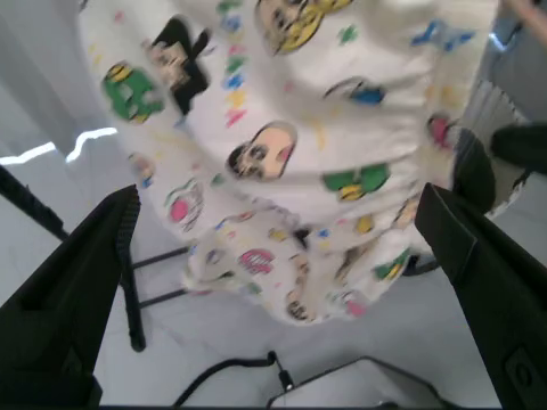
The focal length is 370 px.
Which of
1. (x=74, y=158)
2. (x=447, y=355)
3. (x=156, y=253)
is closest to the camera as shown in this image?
(x=447, y=355)

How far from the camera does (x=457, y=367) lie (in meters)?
1.084

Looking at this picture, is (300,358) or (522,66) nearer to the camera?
(300,358)

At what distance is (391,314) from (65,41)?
1.338 meters

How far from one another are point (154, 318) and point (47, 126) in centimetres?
83.3

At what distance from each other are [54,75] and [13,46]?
0.154 m

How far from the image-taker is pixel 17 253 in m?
1.247

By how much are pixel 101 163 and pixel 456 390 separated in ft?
4.684

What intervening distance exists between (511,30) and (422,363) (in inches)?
54.55

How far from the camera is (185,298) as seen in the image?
3.858 feet

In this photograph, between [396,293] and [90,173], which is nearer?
[396,293]

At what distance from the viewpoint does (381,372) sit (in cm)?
83.8

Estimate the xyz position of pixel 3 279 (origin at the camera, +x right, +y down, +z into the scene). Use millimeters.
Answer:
(-920, 256, 1198)

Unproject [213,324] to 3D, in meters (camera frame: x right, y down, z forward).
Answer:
(-0.187, 0.371, 1.142)

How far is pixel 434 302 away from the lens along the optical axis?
117.3cm

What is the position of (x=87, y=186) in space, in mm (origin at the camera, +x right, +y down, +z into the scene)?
(-722, -72, 1389)

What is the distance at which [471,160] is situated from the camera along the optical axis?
114.4 cm

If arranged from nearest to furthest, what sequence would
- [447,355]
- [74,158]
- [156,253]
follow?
[447,355] < [156,253] < [74,158]

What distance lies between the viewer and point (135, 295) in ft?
3.798

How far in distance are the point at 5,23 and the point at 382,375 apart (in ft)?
4.555

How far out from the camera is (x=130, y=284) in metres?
1.167

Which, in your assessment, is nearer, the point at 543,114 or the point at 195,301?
the point at 195,301

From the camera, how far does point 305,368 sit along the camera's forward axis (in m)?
1.086
